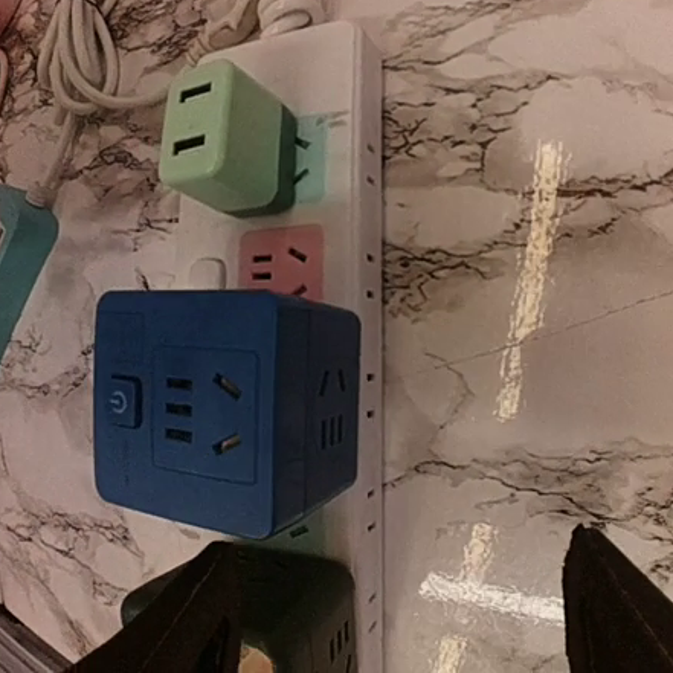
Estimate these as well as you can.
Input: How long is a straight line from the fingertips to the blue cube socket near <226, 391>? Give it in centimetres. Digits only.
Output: 5.5
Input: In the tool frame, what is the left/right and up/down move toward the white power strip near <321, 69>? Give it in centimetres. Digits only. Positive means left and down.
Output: 2.7, -8.6
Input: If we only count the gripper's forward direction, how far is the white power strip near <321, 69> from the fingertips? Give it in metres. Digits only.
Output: 0.144
